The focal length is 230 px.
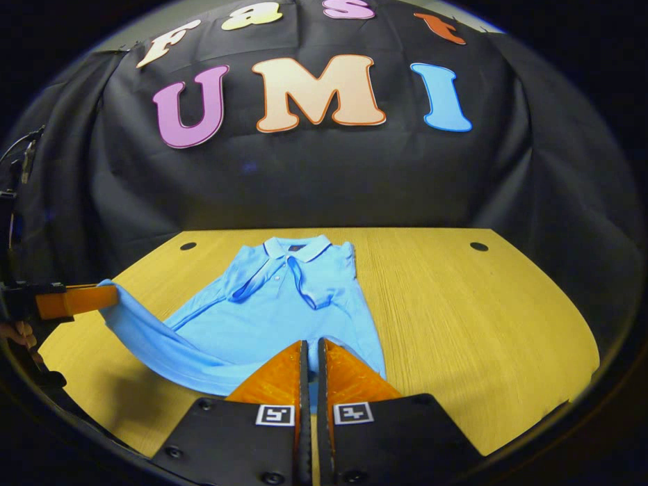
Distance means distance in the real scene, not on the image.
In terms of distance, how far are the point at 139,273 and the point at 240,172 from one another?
1.405 ft

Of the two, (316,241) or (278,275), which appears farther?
(316,241)

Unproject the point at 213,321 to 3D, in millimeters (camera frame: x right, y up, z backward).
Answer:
(-171, -139, -297)

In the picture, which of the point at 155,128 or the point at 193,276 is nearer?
the point at 193,276

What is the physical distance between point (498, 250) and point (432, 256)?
220 millimetres

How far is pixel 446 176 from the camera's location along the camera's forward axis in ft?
1.840

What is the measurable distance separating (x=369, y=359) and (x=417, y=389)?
75 millimetres

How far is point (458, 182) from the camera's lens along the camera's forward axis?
22.25 inches

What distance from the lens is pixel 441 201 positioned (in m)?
0.597

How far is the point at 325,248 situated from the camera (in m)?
0.510

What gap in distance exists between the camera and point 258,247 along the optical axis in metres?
0.527

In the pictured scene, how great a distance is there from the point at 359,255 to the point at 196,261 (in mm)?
394

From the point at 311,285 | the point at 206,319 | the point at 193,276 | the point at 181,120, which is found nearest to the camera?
the point at 206,319

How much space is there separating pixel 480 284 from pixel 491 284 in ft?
0.094

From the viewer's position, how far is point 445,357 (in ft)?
0.712

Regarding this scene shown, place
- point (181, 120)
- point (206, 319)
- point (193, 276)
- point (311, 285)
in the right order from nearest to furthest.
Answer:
point (206, 319), point (311, 285), point (193, 276), point (181, 120)

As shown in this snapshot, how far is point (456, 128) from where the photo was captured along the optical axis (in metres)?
0.493

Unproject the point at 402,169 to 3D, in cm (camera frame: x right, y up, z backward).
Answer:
(21.9, 23.2, -56.2)

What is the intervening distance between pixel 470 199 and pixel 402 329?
0.557 m

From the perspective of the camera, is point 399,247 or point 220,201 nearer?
point 399,247

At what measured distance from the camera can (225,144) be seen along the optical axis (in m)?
0.528

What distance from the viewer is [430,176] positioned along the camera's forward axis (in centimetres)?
56.4

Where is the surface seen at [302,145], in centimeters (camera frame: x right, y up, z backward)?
(-5.3, 29.4, -53.9)
